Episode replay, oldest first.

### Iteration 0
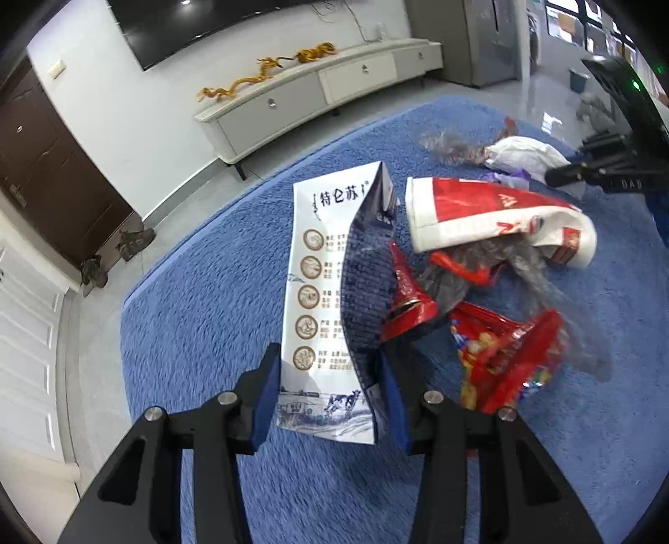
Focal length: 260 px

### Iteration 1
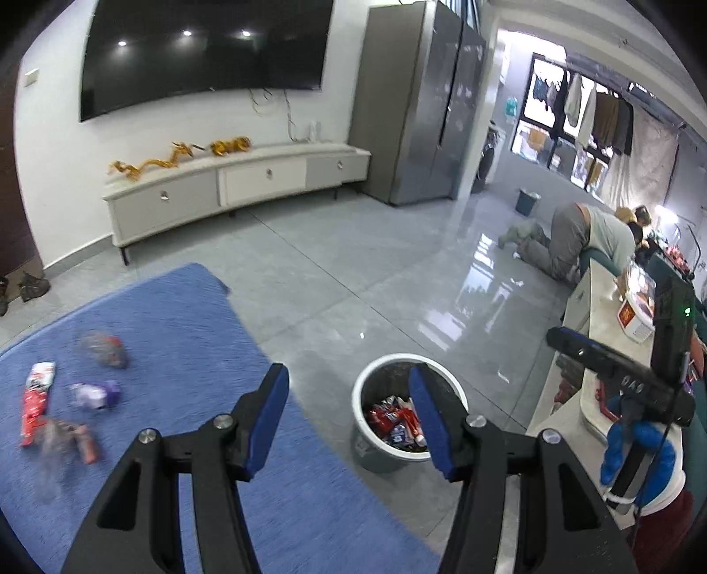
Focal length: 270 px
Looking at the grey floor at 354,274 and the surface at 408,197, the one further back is the surface at 408,197.
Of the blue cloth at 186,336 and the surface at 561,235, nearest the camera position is the blue cloth at 186,336.
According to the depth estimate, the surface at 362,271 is 1289 mm from the camera.
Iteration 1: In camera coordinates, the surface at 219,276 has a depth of 1116 mm.
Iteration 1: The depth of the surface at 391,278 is 1280 mm.
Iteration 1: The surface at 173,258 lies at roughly 1174 mm from the camera.
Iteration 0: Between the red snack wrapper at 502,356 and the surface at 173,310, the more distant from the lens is the surface at 173,310.
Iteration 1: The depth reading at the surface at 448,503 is 542 mm.
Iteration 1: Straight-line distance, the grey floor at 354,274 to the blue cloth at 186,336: 990 mm.
